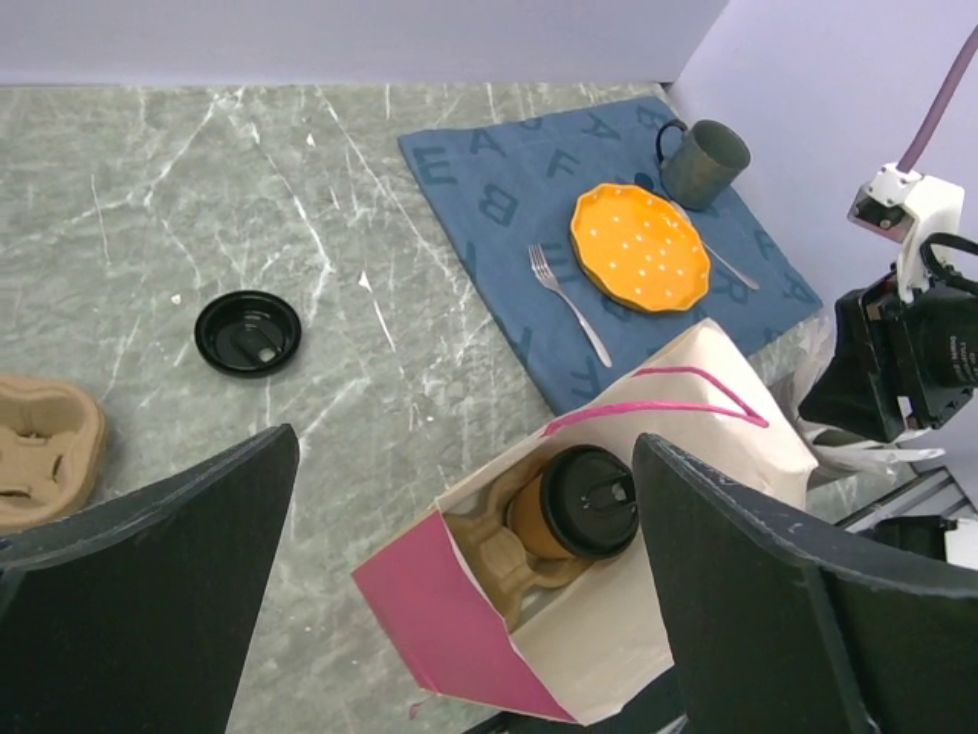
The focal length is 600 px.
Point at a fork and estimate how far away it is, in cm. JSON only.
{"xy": [538, 260], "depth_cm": 70.1}
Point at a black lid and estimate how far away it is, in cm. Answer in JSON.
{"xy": [246, 332], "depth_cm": 54.7}
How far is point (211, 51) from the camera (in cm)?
64.1
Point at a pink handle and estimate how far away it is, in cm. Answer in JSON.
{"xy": [680, 405], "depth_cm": 36.1}
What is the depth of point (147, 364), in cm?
51.1
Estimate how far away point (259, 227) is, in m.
0.608
